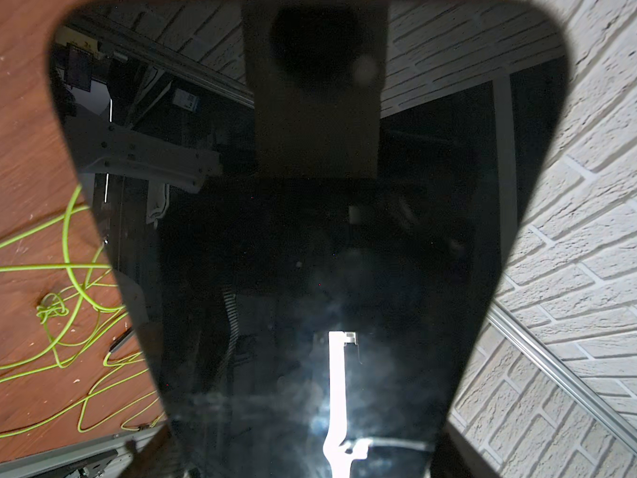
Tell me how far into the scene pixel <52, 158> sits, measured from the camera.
6.4 inches.
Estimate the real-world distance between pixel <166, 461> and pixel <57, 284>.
8.0 inches.
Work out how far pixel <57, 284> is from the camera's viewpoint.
8.5 inches.
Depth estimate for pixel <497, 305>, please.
32.2 inches.
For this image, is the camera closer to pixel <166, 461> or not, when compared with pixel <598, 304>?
Yes.
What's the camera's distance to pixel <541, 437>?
29.1 inches.
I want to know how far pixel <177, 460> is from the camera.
3.2 inches.
